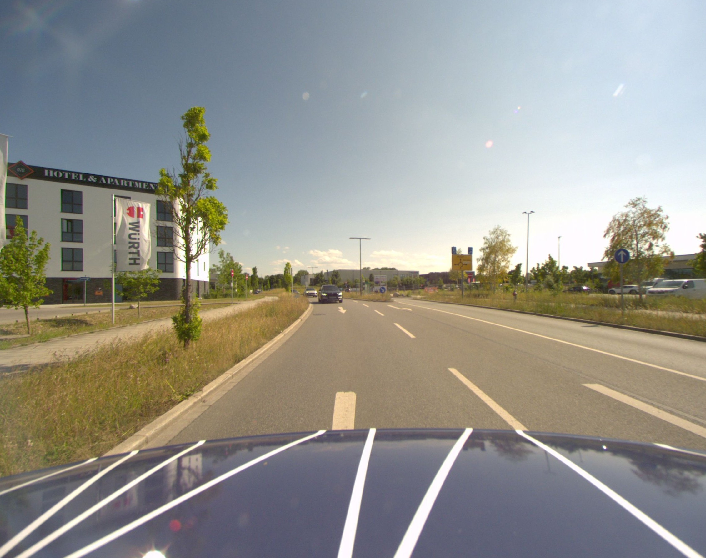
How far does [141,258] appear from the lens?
53.5 ft

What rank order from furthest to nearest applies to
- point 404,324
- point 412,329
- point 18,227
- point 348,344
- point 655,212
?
point 655,212, point 18,227, point 404,324, point 412,329, point 348,344

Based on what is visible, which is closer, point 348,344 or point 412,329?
point 348,344

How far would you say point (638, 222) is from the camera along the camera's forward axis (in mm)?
14888

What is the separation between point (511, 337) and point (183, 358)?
8.36 meters

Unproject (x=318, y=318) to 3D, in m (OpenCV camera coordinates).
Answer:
(-1.66, 1.99, 14.35)

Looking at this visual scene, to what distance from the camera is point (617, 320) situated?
916 centimetres

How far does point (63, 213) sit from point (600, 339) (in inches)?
1847

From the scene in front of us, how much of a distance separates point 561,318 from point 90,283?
44.3m

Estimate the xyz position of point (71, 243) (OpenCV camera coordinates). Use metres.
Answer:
(-30.48, -3.78, 33.60)

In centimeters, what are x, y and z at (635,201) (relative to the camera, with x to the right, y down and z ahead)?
(1665, -452, 1563)

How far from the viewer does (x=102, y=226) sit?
34.7m

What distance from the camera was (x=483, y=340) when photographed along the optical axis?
24.7 feet

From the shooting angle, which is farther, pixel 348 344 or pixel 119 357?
pixel 348 344

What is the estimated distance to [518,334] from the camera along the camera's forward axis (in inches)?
338

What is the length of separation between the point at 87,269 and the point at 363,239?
31.0 meters

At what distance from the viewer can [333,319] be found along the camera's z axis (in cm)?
1392

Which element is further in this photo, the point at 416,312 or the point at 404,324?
the point at 416,312

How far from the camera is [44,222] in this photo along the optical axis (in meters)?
32.8

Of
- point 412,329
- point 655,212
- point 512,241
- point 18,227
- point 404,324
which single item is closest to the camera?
point 412,329

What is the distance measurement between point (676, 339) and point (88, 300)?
153 ft

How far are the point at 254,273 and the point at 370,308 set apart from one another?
6273 centimetres

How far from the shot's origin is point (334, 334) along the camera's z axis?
31.2ft
